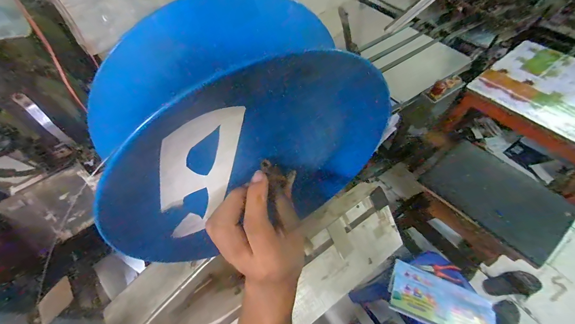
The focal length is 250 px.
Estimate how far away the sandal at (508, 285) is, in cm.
127.6
